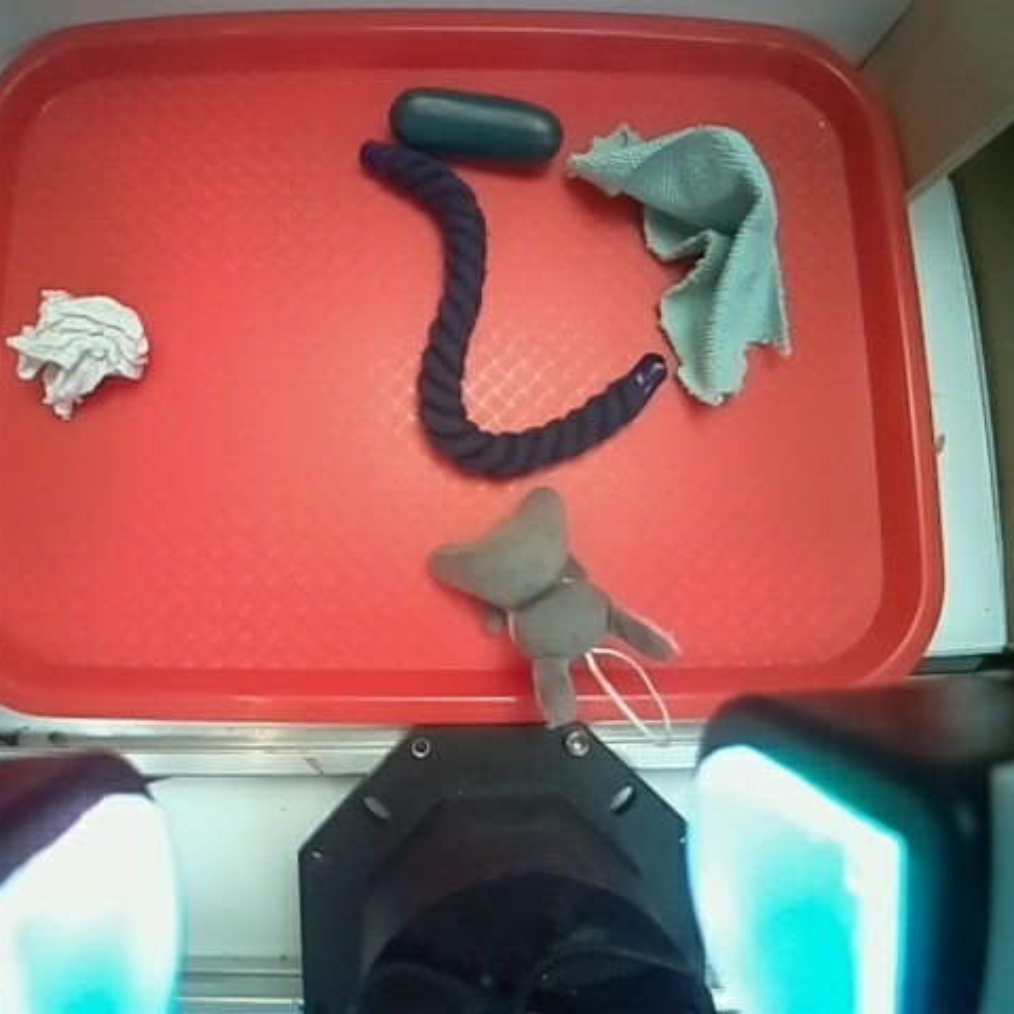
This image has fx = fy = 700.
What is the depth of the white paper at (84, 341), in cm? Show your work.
Real span ≈ 4.4 cm
Edge pixels: (42, 380), (123, 305)
Span in the image = sqrt((123 - 42)^2 + (380 - 305)^2) = 110 px
Depth = focal length * real span / span in the image = 700 * 4.4 / 110 = 28.0 cm
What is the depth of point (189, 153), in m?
0.285
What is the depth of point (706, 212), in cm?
25.8
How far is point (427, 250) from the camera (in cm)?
28.2
